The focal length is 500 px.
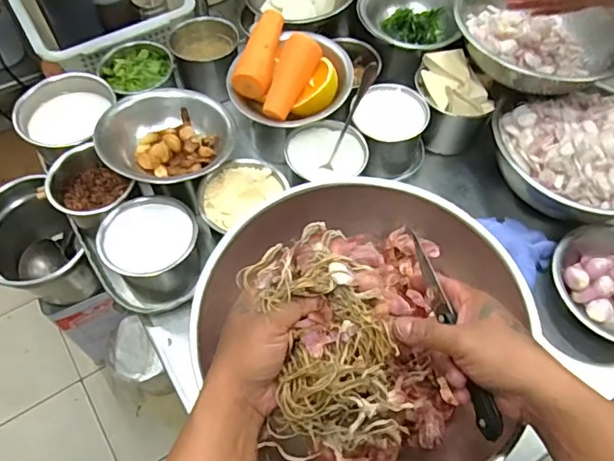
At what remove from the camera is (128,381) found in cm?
122.2

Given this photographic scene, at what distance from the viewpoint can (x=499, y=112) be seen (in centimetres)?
65.0

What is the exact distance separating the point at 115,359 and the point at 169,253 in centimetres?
76.7

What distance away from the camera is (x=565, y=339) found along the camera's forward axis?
1.874 feet

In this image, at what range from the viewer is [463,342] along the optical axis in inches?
14.52

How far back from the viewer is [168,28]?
73.3 centimetres

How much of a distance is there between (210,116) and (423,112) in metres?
0.265

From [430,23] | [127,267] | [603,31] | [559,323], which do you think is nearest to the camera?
[127,267]

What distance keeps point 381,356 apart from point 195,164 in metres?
0.311

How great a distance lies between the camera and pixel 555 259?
0.580 metres

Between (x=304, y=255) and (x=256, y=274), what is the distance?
4.3 centimetres

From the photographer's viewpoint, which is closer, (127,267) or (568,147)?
(127,267)

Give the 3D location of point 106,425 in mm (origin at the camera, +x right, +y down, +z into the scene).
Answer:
(-544, 526, 1360)

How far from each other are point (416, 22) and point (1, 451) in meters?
1.425

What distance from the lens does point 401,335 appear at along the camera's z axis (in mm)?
401

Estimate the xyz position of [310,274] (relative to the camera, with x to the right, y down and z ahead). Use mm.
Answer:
(3, 35, 401)

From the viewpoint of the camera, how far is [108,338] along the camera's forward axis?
1.211 metres

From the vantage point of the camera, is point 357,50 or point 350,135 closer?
point 350,135

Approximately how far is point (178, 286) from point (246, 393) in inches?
9.40

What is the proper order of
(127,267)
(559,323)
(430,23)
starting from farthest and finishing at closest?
(430,23)
(559,323)
(127,267)

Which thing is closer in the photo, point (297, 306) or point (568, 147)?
point (297, 306)

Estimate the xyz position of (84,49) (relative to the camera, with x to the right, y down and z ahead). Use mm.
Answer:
(-309, -251, 696)

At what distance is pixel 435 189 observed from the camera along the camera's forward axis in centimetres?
68.3
